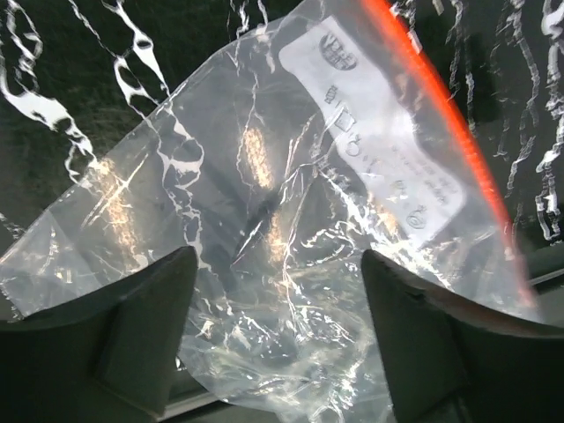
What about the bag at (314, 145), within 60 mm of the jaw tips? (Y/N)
N
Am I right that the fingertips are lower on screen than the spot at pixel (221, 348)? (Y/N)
N
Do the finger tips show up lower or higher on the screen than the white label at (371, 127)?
lower
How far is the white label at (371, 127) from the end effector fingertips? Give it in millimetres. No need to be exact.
127 mm
